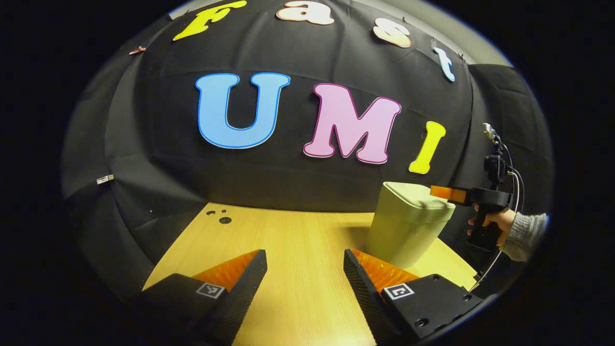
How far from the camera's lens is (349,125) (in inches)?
22.07

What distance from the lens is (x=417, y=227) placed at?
335 millimetres

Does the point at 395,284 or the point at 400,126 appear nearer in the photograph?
the point at 395,284

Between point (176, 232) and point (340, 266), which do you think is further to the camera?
point (176, 232)

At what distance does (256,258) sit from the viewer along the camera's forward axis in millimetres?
123

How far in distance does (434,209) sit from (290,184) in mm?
518

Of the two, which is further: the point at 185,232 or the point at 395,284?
the point at 185,232

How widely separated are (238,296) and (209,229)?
2.015ft

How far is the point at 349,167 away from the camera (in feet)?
2.114

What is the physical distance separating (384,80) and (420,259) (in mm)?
782

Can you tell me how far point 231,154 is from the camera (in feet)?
1.818

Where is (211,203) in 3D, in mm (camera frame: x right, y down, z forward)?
(-482, 171, 720)

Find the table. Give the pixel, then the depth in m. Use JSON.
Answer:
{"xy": [291, 246], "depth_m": 0.527}

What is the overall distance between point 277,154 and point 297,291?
0.509 meters

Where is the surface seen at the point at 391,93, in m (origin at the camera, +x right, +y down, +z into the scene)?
(0.324, -0.348, 0.510)

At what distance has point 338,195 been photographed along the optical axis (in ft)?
2.304

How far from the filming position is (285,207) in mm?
711

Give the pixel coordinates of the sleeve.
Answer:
(526, 234)

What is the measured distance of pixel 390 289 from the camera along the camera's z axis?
65mm
